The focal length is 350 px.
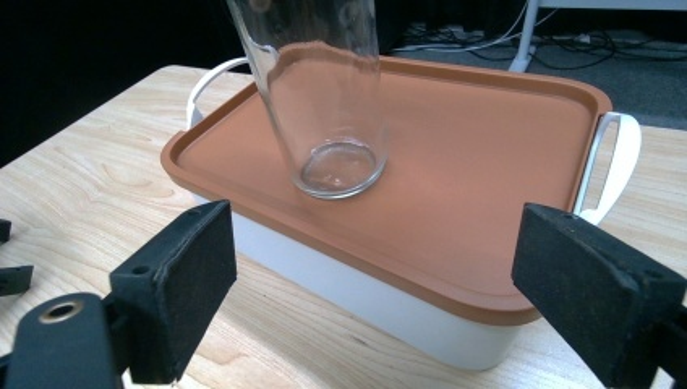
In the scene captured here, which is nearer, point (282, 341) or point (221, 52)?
point (282, 341)

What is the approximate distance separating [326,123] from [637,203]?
25.7cm

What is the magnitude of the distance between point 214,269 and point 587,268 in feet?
0.265

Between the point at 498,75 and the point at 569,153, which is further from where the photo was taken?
the point at 498,75

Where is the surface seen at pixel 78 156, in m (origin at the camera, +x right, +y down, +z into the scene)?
(-0.349, -0.050, 0.462)

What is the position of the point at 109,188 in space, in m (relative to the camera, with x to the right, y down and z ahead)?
(-0.266, -0.006, 0.399)

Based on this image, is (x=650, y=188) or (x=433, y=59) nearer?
(x=650, y=188)

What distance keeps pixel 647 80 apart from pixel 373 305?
172.6cm

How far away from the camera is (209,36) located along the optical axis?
134.6cm

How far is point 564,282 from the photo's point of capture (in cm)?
7.7

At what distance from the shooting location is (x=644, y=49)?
1511 millimetres

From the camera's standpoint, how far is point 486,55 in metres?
1.684

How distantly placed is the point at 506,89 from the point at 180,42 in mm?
1313

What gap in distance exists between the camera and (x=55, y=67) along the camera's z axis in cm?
99.0

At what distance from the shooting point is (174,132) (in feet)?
1.519

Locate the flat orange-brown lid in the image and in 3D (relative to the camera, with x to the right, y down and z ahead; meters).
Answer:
[478,162], at (0.078, -0.018, 0.201)

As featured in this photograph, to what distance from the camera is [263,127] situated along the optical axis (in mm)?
265

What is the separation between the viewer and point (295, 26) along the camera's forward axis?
0.440ft
